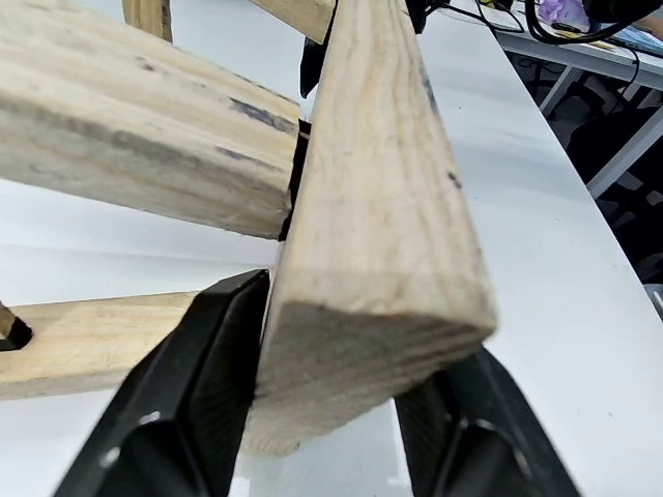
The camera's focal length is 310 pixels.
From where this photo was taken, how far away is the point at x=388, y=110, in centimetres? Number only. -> 7.1
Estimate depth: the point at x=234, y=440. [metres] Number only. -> 0.068
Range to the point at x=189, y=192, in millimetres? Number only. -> 70
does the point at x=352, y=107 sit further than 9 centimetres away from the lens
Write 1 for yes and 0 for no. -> 0
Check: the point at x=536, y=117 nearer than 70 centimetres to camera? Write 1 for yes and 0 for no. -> 1
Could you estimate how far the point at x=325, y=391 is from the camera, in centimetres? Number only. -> 6.7
